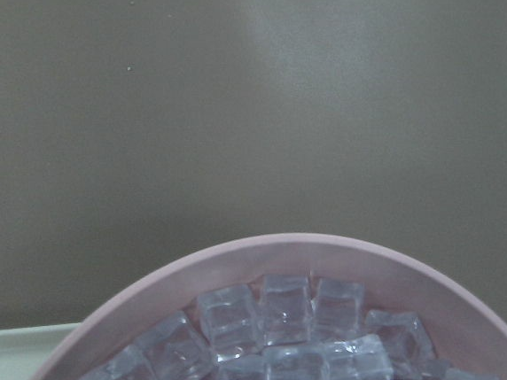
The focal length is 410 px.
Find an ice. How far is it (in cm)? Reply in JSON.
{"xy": [284, 318], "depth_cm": 16.8}
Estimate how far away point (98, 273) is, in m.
0.231
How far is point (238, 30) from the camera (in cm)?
30.4
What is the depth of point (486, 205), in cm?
27.9
